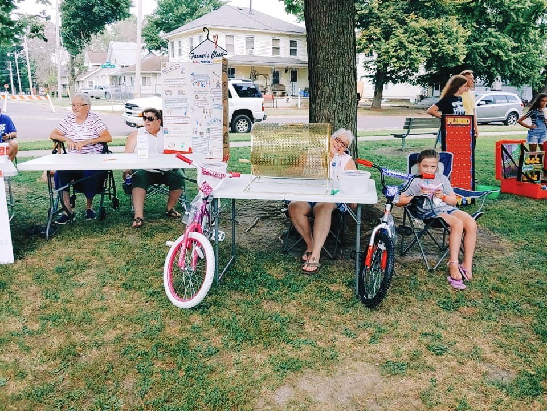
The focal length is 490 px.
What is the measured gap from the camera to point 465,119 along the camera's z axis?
597cm

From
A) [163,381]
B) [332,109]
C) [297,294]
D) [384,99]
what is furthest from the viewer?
[384,99]

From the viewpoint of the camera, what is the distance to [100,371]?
264 cm

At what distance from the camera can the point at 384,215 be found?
345 centimetres

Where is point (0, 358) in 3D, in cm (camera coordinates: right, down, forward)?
(-154, 86, 277)

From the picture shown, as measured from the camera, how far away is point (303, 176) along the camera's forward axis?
3.75 meters

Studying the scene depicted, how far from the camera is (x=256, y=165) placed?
379 cm

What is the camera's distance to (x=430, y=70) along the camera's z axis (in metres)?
30.8

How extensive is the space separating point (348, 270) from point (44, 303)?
2324 mm

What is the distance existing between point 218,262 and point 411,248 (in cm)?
187

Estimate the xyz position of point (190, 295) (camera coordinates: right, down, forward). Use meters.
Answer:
(-0.61, 0.66, 3.58)

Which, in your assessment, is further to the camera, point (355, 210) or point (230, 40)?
point (230, 40)

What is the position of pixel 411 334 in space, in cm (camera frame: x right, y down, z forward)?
(86, 81, 307)

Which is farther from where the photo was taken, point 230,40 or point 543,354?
point 230,40

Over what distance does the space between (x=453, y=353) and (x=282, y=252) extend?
1947 millimetres

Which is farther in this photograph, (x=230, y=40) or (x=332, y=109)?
(x=230, y=40)

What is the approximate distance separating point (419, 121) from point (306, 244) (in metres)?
7.80

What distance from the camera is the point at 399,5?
27.8 meters

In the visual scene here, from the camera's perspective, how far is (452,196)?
3961mm

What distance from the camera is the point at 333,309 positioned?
340 centimetres

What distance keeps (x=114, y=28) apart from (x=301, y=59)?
50141 mm

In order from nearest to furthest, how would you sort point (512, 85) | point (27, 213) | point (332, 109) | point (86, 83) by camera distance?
point (332, 109)
point (27, 213)
point (512, 85)
point (86, 83)

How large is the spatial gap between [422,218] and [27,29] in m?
6.87
